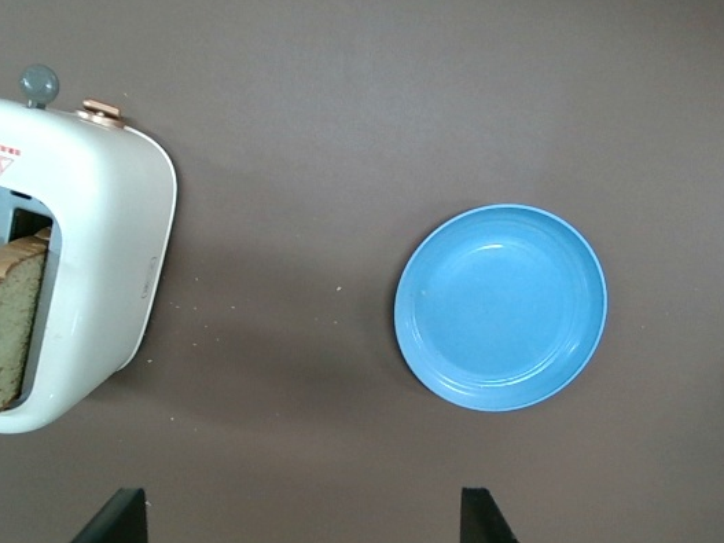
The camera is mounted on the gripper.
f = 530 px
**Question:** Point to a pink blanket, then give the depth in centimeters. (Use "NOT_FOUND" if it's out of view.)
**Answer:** NOT_FOUND

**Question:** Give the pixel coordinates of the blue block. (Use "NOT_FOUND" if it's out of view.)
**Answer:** NOT_FOUND

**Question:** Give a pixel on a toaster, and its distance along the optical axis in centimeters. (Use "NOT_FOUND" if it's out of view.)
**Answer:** (102, 259), 35cm

